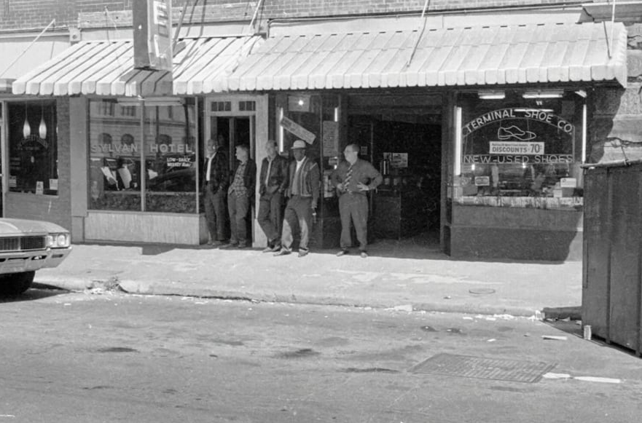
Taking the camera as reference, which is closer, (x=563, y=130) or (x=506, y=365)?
(x=506, y=365)

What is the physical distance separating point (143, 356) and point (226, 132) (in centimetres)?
822

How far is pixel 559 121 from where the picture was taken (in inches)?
531

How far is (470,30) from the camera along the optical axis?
1376 cm

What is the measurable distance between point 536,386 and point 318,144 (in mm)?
8594

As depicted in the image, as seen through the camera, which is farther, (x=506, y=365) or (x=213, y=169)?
(x=213, y=169)

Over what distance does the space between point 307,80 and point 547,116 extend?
3536 millimetres

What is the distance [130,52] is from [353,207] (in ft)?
15.2

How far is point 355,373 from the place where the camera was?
756 centimetres

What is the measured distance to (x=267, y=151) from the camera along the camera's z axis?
15015 millimetres

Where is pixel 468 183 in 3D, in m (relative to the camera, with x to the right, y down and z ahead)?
(2.24, -0.42, 14.10)

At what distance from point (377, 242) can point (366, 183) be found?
2.02 metres

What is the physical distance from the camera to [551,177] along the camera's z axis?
44.6ft

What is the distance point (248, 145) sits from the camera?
15840 millimetres

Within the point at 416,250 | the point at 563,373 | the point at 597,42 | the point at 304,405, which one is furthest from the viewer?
the point at 416,250

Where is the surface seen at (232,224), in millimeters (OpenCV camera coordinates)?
(-1469, 217, 15468)

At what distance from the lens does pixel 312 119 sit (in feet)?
49.6

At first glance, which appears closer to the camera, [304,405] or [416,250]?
[304,405]

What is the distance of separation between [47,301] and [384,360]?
5161mm

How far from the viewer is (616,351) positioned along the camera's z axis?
8.62m

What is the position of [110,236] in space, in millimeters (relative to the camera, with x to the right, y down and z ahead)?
(-3748, 441, 16681)

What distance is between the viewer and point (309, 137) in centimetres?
1500

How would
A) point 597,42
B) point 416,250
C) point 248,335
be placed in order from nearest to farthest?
point 248,335 → point 597,42 → point 416,250
